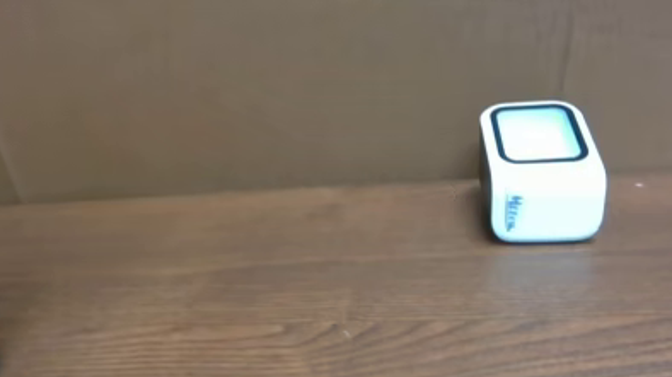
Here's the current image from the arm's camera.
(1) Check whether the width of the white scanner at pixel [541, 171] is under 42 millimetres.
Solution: No.
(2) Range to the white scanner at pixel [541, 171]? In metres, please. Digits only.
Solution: 0.446
